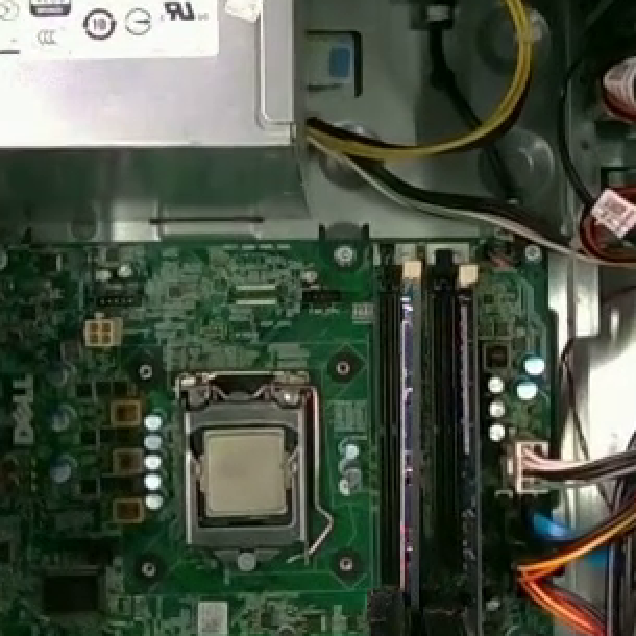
**Question:** Pushed sideways the long way to the frame's border, which border does the motherboard @ (x=169, y=491) hit, right or left? Return JSON.
**Answer:** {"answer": "right"}

**Question:** Which half of the photo could be discarded by mistake without losing the part of the motherboard @ (x=169, y=491), left or right? Return JSON.
**Answer:** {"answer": "right"}

